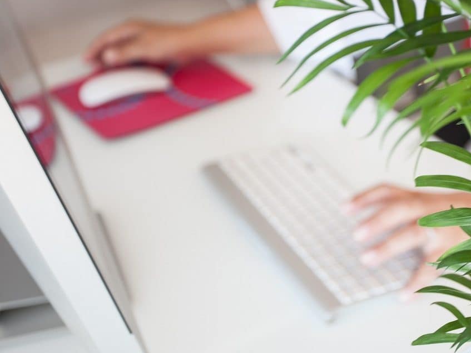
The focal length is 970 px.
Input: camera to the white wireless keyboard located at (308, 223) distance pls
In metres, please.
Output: 0.999 metres from the camera.
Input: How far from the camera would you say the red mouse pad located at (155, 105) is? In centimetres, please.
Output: Close to 119.0 centimetres.
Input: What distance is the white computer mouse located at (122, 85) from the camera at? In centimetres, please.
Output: Depth: 119.1 centimetres.
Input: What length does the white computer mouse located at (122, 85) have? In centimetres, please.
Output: Estimated 11.2 centimetres.
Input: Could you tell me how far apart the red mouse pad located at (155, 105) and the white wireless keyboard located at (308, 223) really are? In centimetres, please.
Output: I get 30.8 centimetres.
